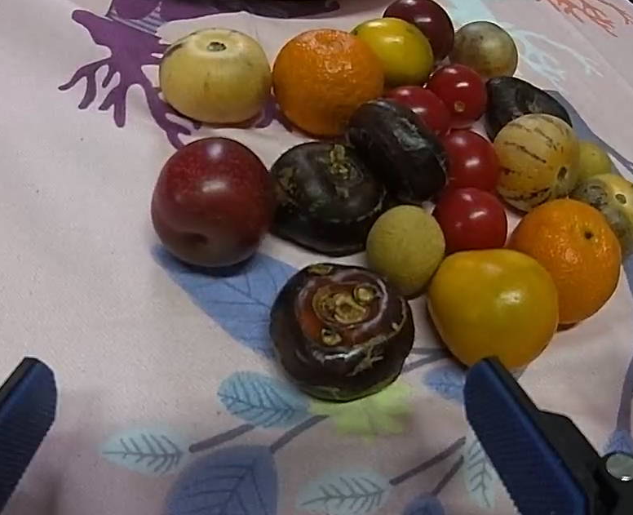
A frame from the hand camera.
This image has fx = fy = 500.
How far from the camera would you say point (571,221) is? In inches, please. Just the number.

6.3

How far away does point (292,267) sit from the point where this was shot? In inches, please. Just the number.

6.6

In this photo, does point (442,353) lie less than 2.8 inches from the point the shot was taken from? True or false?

false

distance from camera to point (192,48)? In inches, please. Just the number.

7.1

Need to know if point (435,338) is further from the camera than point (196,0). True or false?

false

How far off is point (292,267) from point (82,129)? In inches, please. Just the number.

4.2

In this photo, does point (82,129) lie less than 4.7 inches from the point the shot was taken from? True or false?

false

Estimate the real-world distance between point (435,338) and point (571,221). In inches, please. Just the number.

2.5

